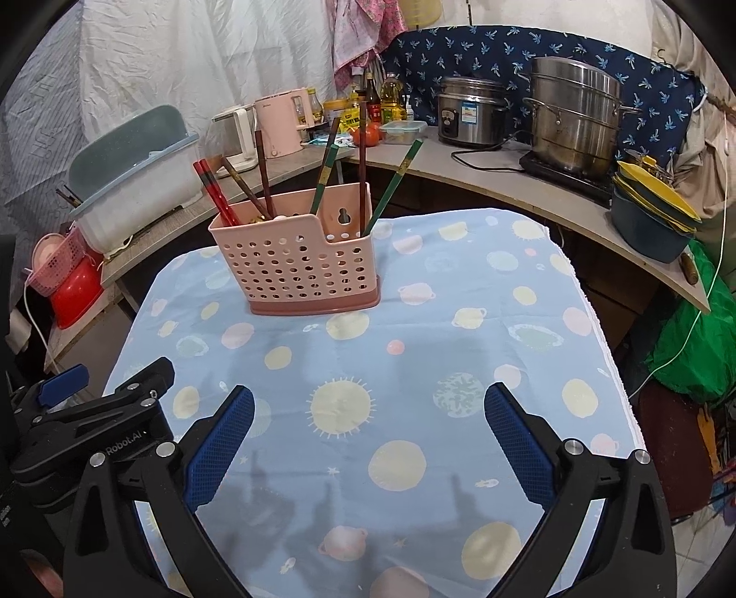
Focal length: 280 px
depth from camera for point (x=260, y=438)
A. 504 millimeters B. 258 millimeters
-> B
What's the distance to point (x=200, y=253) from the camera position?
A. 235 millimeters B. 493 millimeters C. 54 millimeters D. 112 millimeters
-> B
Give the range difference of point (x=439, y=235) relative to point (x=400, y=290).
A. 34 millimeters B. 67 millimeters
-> B
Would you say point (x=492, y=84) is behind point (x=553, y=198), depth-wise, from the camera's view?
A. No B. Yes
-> B
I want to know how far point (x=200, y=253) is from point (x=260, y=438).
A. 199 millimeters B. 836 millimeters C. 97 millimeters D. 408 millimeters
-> D
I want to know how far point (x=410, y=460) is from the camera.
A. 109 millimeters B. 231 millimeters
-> B
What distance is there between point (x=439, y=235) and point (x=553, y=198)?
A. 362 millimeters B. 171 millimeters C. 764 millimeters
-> A
